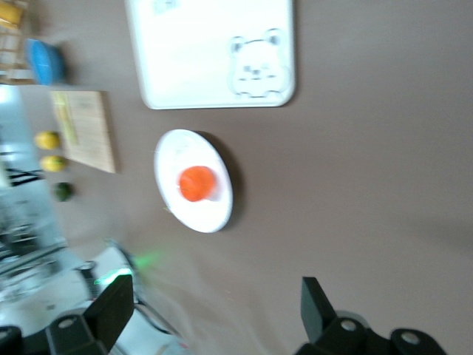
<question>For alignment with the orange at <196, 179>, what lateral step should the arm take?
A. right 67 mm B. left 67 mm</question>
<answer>B.</answer>
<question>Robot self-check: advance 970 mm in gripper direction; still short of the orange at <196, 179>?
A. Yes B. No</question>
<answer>B.</answer>
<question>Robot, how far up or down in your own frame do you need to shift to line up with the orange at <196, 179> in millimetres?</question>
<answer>Up 13 mm</answer>
